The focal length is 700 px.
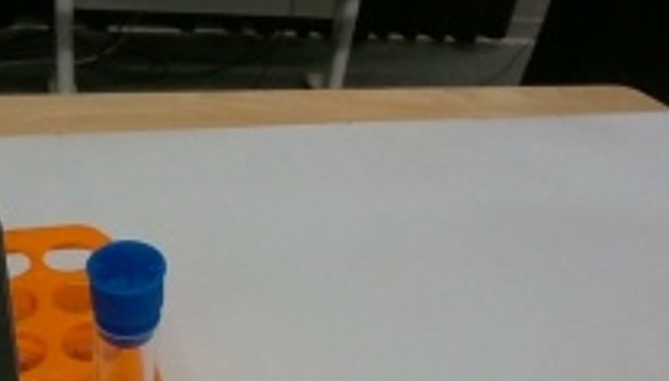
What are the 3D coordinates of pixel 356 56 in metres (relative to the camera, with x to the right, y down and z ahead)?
(0.073, -0.466, 2.454)

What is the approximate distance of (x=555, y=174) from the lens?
499 mm

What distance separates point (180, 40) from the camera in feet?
7.41

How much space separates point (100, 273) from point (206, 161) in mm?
279

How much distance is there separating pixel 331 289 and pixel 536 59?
1.49 m

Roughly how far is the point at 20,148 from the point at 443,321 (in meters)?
0.26

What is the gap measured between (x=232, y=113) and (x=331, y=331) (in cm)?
25.2

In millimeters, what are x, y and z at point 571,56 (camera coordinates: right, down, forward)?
(522, -297, 1591)

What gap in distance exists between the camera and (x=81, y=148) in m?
0.40

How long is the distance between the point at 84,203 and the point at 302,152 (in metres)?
0.15

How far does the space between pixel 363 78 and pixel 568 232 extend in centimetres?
189.9

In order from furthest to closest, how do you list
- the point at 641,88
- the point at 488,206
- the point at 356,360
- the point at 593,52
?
the point at 593,52, the point at 641,88, the point at 488,206, the point at 356,360

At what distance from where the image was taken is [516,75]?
2596 mm

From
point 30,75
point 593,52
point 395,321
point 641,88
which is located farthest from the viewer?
point 30,75

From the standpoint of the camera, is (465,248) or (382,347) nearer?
(382,347)

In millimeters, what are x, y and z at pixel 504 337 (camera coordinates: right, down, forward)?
(80, 70, 334)

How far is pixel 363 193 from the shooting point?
0.42m

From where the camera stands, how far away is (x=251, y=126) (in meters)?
0.51

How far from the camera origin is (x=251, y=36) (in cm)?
240.1

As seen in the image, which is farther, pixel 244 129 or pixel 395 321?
pixel 244 129

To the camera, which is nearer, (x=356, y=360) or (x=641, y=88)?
(x=356, y=360)

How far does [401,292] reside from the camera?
13.74 inches

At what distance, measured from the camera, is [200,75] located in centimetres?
207.4
